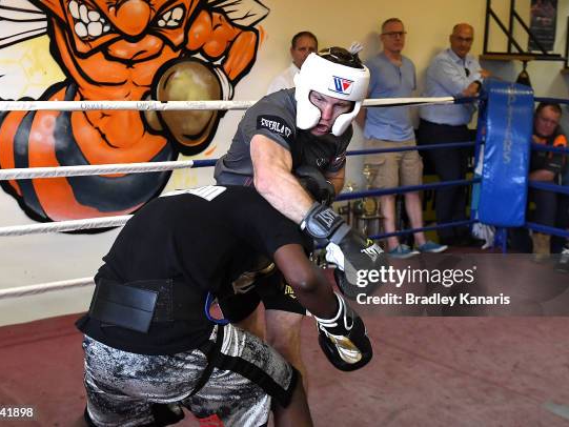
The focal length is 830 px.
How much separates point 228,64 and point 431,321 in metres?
2.10

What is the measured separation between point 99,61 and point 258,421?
3.15m

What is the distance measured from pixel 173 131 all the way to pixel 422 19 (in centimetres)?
250

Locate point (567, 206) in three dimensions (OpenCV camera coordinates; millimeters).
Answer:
(2036, -49, 5984)

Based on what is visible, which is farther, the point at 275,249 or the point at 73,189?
the point at 73,189

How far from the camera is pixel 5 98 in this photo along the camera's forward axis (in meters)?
4.41

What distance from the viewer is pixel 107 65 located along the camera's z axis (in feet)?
15.7

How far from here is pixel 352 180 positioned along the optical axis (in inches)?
244

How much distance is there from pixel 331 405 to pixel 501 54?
4474mm

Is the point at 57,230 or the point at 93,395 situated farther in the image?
the point at 57,230

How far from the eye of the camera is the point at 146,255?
1.95 metres

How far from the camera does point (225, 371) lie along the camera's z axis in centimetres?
203

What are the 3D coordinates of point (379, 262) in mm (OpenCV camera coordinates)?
(248, 128, 2183)

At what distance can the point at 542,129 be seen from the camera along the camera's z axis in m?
5.93

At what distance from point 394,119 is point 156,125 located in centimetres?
182

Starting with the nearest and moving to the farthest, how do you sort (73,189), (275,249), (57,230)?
(275,249)
(57,230)
(73,189)

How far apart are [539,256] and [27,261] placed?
3.51 metres

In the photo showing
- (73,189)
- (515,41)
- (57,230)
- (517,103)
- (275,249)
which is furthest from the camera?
(515,41)

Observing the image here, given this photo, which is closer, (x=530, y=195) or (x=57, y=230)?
(x=57, y=230)

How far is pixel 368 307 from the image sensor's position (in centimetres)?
466

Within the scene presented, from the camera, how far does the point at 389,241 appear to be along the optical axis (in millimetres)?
5944

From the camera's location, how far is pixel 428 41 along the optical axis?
261 inches

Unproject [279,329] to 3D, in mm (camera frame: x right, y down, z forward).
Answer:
(-16, 361, 2588)
